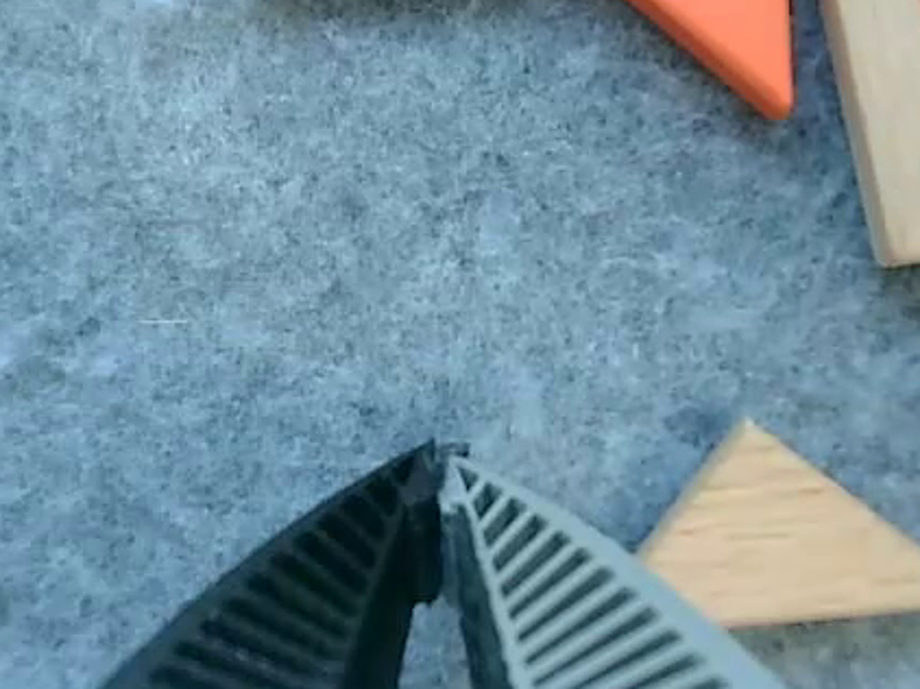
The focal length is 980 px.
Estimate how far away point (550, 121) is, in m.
0.129
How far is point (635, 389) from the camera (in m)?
0.125
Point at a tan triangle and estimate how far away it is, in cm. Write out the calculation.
Pixel: (761, 541)
Edge pixels: (777, 622), (865, 505)
Size in pixels = sqrt((865 - 777)^2 + (622 - 505)^2) = 146 px
Real size: about 1.7 cm
Depth = focal length * real size / size in pixels = 980 * 1.7 / 146 = 11.4 cm
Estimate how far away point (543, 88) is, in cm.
12.9
